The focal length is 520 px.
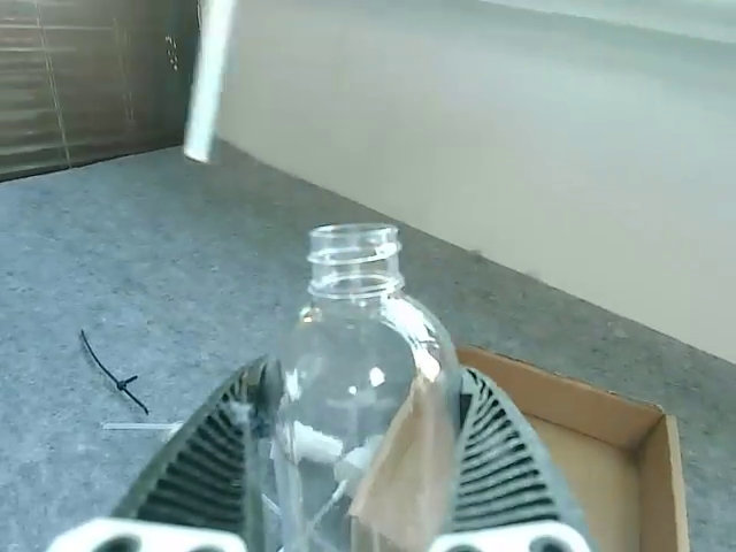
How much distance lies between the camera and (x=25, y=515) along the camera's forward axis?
0.268m

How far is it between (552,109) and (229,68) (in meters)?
0.449

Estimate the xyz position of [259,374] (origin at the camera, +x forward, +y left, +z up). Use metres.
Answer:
(0.114, 0.027, -0.022)

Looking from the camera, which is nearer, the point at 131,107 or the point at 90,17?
the point at 90,17

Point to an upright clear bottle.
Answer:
[357,369]

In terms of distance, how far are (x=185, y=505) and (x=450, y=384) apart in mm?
56

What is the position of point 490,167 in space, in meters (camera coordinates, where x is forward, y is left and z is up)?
(0.519, -0.110, 0.109)

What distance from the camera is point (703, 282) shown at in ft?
1.434

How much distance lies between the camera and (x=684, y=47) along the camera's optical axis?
1.286 feet

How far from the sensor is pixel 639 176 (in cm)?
44.0

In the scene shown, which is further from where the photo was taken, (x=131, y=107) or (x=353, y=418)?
(x=131, y=107)

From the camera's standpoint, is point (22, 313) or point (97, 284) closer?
point (22, 313)

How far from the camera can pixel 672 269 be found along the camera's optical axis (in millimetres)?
448

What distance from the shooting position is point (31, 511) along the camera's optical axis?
27.1 centimetres

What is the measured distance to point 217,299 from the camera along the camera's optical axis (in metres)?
0.443

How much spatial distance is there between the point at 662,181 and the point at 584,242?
0.084 metres

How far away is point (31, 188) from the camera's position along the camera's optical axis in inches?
22.85

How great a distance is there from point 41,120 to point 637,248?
0.673m
